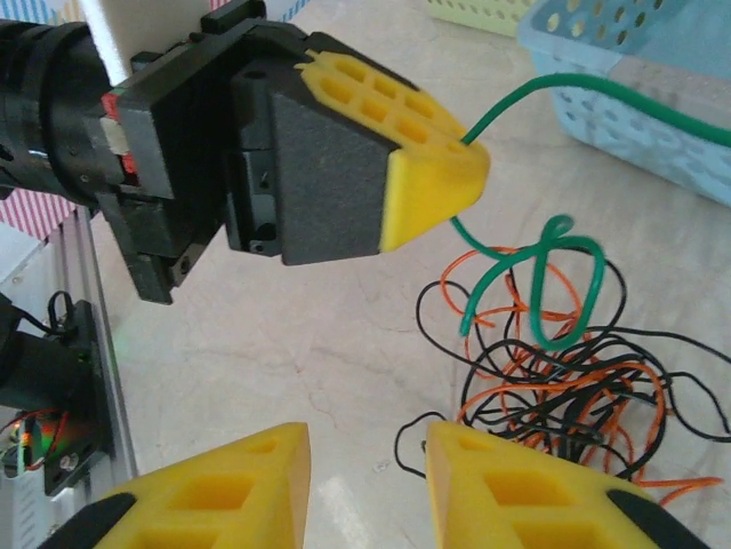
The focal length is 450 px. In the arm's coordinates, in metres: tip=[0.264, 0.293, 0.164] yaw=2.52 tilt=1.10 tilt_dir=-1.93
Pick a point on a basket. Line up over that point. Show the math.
Basket: pixel (666, 48)
Going straight down, the gripper lands at: (513, 511)
Offset right in the image ~ 0.141 m
Offset up in the image ~ 0.245 m
Image right, in the arm's axes = (cos(yaw), sin(yaw)) = (cos(2.52), sin(2.52)) = (-0.813, 0.582)
Image up, in the arm's axes = (-sin(yaw), cos(yaw)) = (-0.582, -0.813)
Move = offset right * image right + offset up * image up = 0.141 * (-0.813, 0.582) + 0.245 * (-0.582, -0.813) = (-0.257, -0.117) m
Target = tip + move = (0.264, 0.293) + (-0.257, -0.117) = (0.007, 0.176) m
Length of the move = sqrt((-0.257)**2 + (-0.117)**2) = 0.282 m
Lined up before moving (within 0.02 m)? 0.282 >= 0.02, so no
